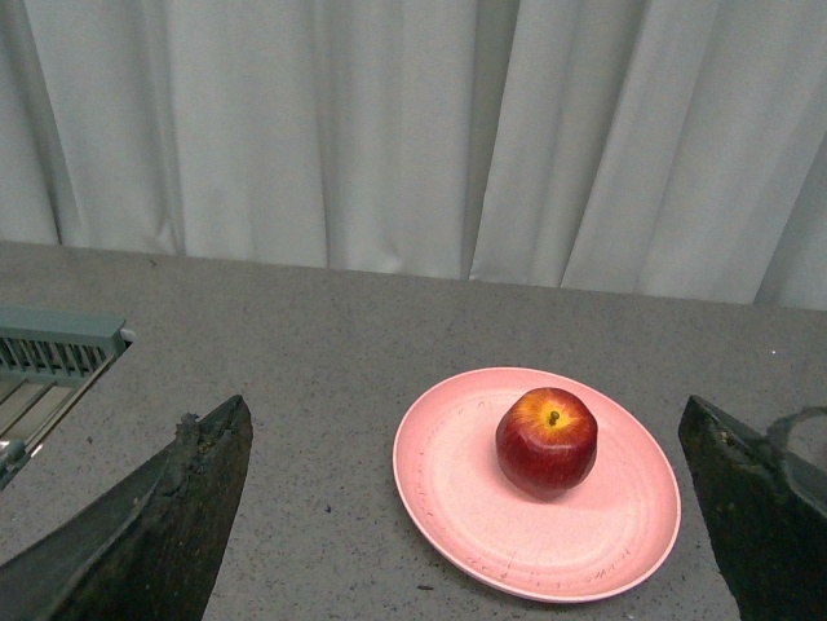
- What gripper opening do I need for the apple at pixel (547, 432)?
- 8.2 centimetres
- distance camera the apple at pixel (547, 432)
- 38.4 centimetres
